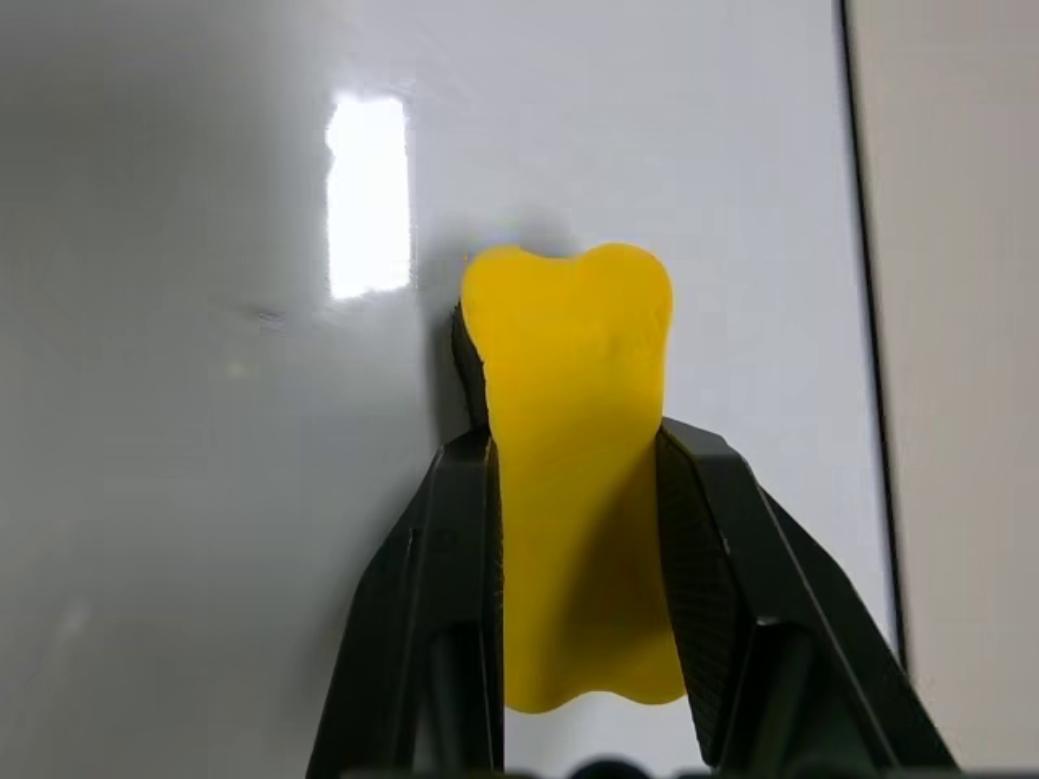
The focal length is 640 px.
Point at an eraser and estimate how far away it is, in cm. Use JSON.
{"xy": [569, 390], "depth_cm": 9.1}
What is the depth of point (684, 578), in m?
0.078
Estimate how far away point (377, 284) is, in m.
0.108
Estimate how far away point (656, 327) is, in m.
0.094
